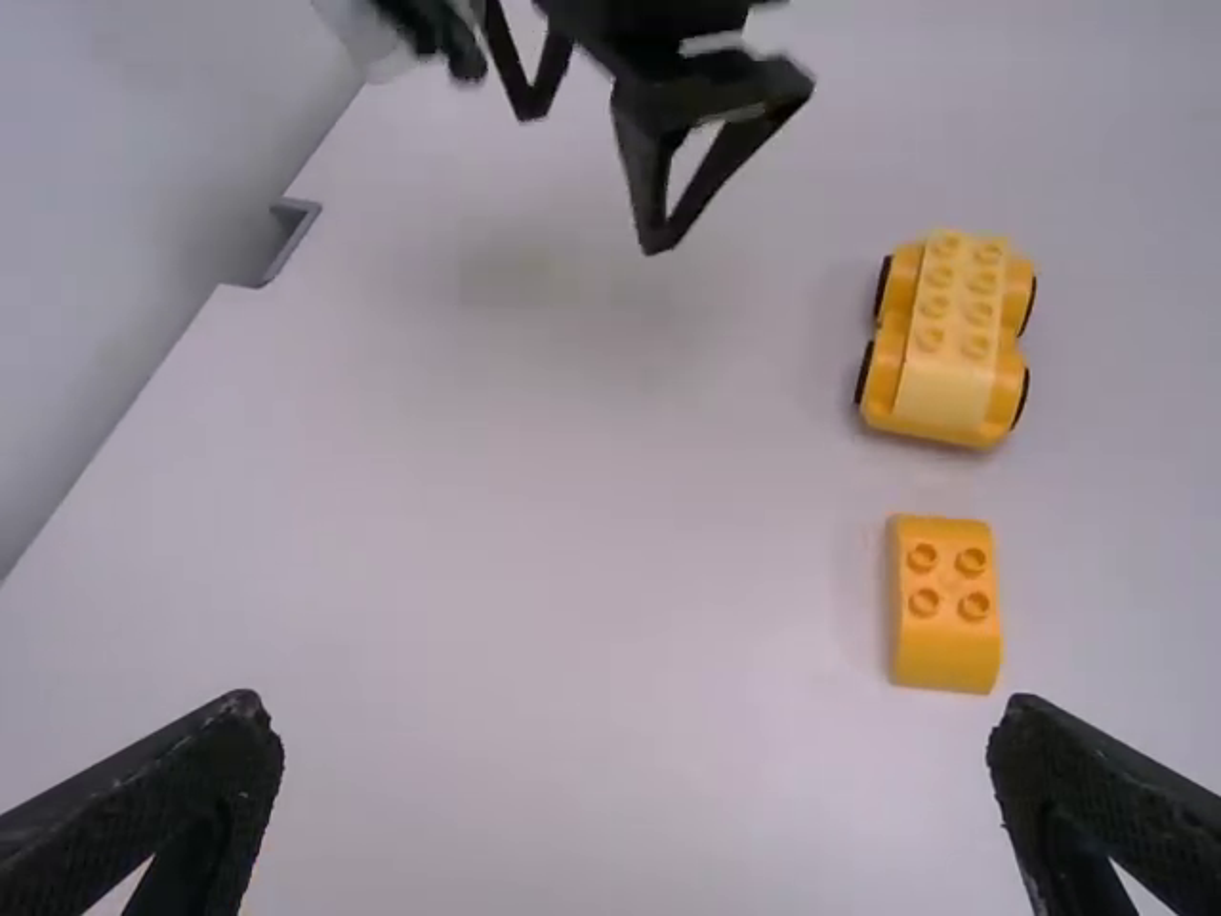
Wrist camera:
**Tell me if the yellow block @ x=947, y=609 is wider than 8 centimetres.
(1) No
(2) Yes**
(1) No

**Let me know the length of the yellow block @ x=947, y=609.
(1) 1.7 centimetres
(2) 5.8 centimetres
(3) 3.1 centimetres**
(2) 5.8 centimetres

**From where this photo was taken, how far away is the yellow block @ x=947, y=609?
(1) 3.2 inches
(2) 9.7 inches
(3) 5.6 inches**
(2) 9.7 inches

